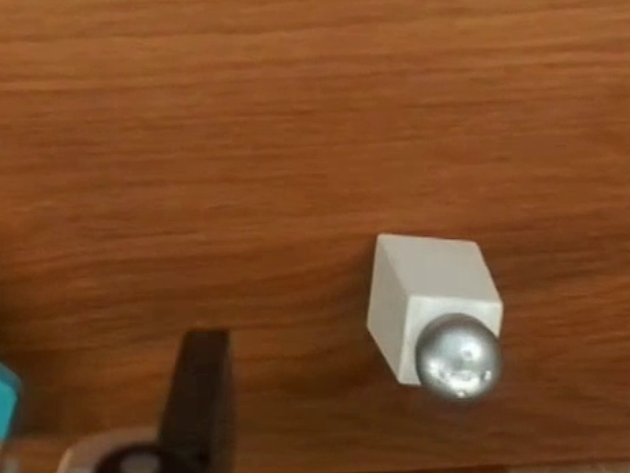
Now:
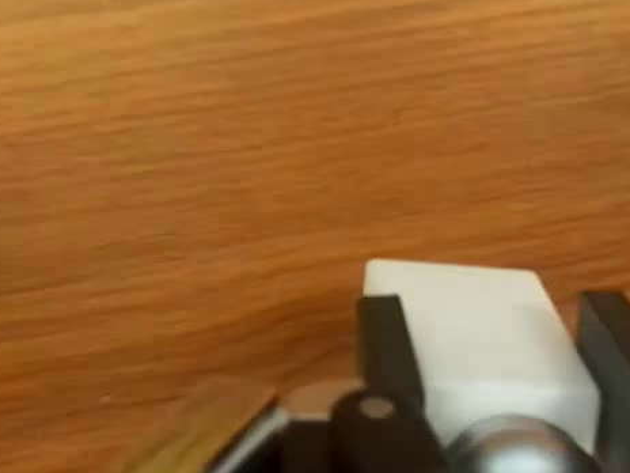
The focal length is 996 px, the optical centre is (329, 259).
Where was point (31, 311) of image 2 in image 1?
[152, 253]
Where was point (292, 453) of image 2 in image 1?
on the gripper
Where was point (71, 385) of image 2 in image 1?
[175, 311]
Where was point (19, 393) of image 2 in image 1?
[135, 314]
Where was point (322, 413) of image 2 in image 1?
on the gripper
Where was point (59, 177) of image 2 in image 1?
[185, 153]
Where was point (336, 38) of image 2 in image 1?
[405, 70]
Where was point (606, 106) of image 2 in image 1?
[597, 138]
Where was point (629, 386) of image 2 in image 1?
on the gripper
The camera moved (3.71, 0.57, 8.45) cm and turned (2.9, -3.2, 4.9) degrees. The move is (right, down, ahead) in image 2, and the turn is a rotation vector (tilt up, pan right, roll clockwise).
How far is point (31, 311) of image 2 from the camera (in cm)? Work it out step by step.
Match in image 1: (152, 253)
Lens distortion: small
With the camera's turn undone = (152, 253) rotated by (-2.9, 3.2, -4.9) degrees = (211, 316)
Shift in x = 211 - 31 = 180 px
Pixels from centre = 211 - 329 = -118 px
Depth = (focal length * move right - pixels from centre * move ahead) / shift = (996 * 3.71 - (-118) * 8.45) / 180 = (3695.16 - (-997.1)) / 180 = 4692.26 / 180 = 26.1 cm
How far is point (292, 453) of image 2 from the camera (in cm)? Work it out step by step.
Match in image 1: it moves with the camera, so can't triangulate
Depth ~ 11.6 cm
